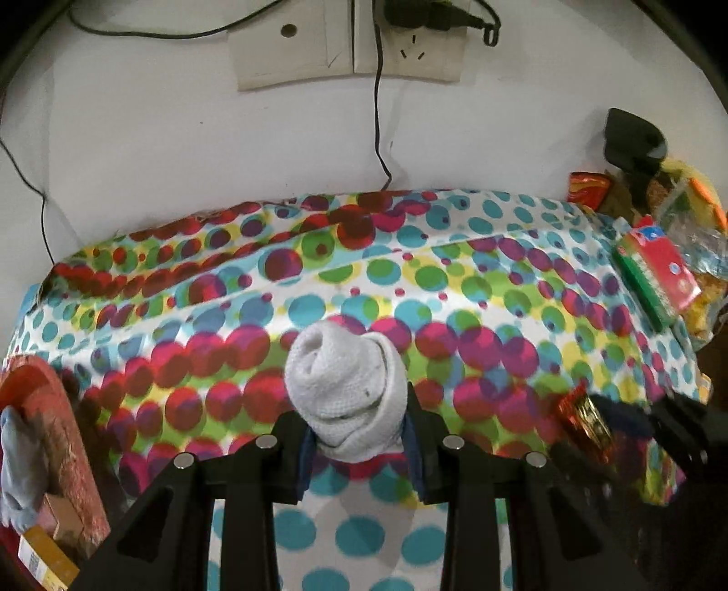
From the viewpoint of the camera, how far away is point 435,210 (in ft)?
0.742

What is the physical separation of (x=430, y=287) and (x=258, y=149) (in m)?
0.176

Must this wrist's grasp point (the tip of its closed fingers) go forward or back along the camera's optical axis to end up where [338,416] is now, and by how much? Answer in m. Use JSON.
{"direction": "back", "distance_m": 0.043}

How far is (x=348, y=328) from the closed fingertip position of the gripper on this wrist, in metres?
0.049

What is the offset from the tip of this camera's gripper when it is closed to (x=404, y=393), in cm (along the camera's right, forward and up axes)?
(1.6, -3.5, 0.6)

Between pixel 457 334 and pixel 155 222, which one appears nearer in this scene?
pixel 457 334

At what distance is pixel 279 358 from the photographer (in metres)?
0.161

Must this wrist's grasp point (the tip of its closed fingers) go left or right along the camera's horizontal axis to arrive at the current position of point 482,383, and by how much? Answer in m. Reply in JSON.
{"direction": "right", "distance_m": 0.074}

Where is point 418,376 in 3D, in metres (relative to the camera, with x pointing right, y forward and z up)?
(0.034, 0.155, -0.036)

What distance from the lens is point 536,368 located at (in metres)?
0.154

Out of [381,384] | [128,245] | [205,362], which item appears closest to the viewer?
[381,384]

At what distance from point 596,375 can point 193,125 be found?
362 mm

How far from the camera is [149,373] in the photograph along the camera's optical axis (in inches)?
5.90

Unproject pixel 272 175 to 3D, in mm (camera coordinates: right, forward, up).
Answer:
(-76, 215, 120)

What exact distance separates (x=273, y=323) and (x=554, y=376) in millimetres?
189

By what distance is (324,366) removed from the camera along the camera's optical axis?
0.082 meters

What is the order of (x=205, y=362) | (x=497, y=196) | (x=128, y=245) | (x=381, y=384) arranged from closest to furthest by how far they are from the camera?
(x=381, y=384) → (x=205, y=362) → (x=128, y=245) → (x=497, y=196)

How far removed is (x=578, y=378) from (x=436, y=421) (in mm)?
139

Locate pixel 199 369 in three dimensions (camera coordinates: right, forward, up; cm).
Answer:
(-10.1, 15.5, -3.6)

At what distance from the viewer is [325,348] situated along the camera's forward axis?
8.4 cm

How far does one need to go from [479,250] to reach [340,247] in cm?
11.2

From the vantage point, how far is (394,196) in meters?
0.240

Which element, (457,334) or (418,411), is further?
(457,334)

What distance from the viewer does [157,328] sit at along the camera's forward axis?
0.163m

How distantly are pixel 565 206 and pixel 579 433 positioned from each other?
0.274m

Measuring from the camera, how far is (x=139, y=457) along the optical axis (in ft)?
0.392

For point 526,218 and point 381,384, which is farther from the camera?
point 526,218
